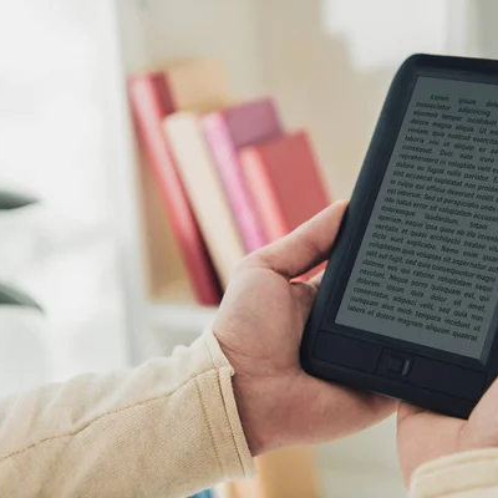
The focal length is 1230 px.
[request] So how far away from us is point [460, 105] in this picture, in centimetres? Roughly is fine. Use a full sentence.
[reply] In camera coordinates, point [460, 105] has a depth of 65 cm.
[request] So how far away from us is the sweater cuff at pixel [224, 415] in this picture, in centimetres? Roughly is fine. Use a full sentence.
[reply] In camera coordinates, the sweater cuff at pixel [224, 415] has a depth of 63 cm.
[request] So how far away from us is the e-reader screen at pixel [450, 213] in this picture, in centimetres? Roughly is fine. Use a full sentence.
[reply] In camera coordinates, the e-reader screen at pixel [450, 213] has a depth of 63 cm.
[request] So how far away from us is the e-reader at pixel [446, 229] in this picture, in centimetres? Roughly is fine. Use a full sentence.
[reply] In camera coordinates, the e-reader at pixel [446, 229] has a depth of 63 cm.
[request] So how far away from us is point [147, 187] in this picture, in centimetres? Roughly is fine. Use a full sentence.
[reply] In camera coordinates, point [147, 187] has a depth of 88 cm.
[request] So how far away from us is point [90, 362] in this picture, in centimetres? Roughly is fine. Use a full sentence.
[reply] In camera coordinates, point [90, 362] has a depth of 88 cm.
